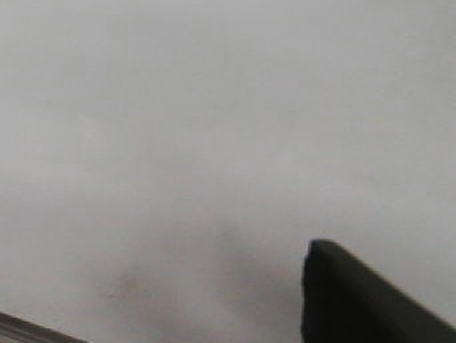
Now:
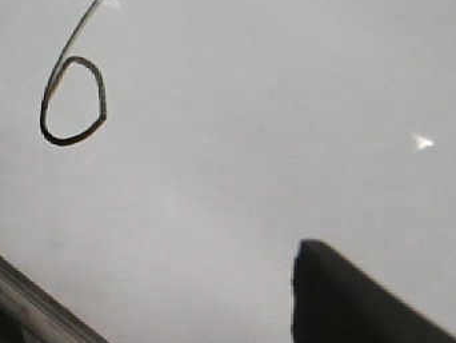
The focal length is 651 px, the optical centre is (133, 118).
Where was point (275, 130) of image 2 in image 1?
[69, 13]
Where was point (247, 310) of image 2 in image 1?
[119, 225]
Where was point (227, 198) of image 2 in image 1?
[52, 111]
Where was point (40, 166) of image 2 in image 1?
out of view
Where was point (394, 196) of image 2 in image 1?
[218, 41]
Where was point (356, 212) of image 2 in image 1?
[186, 75]
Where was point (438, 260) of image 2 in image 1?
[287, 96]
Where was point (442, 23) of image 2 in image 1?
out of view
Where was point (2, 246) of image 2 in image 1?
out of view
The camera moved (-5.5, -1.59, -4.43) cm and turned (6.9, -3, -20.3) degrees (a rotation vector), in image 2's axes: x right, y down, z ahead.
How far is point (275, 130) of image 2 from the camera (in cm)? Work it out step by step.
Same point in image 1: (69, 13)
Lens distortion: small
With the camera's turn undone = (69, 13) rotated by (-6.9, 3, 20.3) degrees = (129, 81)
Shift in x = 129 - 275 = -146 px
Pixels from centre = 129 - 133 = -4 px
Depth = (focal length · move right - pixels from centre · move ahead) / shift = (651 · (-5.5) - (-4) · (-4.43)) / (-146) = (-3580.5 - 17.72) / (-146) = -3598.22 / (-146) = 24.6 cm
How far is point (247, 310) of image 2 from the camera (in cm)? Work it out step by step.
Same point in image 1: (119, 225)
Lens distortion: small
With the camera's turn undone = (119, 225) rotated by (-6.9, 3, 20.3) degrees = (101, 300)
Shift in x = 101 - 247 = -146 px
Pixels from centre = 101 - 133 = -32 px
Depth = (focal length · move right - pixels from centre · move ahead) / shift = (651 · (-5.5) - (-32) · (-4.43)) / (-146) = (-3580.5 - 141.76) / (-146) = -3722.26 / (-146) = 25.5 cm
